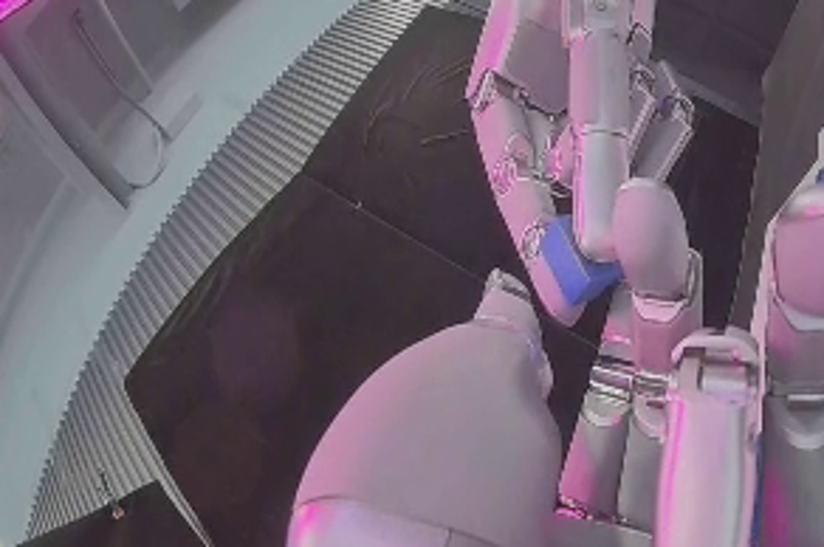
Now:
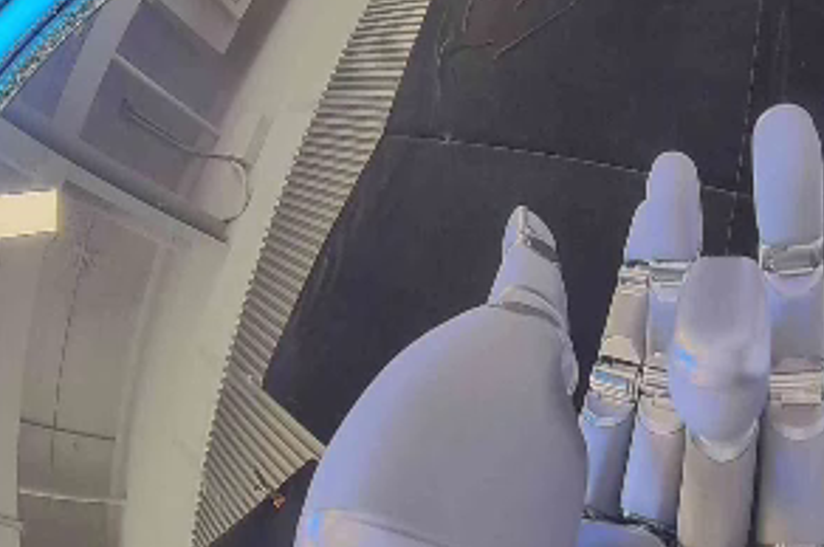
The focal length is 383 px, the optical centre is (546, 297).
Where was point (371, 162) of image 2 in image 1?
[281, 195]
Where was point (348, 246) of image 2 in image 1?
[237, 275]
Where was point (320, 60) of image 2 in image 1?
[265, 65]
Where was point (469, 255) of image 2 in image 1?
[347, 335]
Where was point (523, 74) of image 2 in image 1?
[441, 172]
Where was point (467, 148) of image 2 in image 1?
[371, 223]
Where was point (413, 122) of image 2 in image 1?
[331, 173]
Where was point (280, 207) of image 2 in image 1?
[186, 198]
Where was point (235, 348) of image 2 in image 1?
[109, 325]
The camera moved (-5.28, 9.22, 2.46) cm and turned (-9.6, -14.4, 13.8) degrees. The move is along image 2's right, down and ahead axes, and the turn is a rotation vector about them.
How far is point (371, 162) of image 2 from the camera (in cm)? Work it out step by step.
Same point in image 1: (281, 195)
Lens distortion: too large to triangulate
Depth by eye ≈ 114.5 cm
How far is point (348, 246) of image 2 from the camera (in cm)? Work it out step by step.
Same point in image 1: (237, 275)
Lens distortion: too large to triangulate
Depth by eye ≈ 104.5 cm
